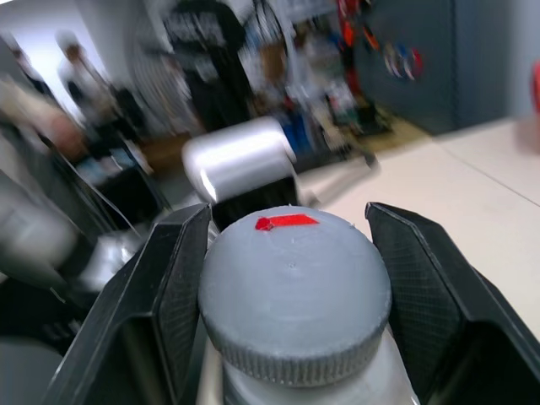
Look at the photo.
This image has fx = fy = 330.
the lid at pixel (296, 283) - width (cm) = 4
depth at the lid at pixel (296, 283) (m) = 0.07
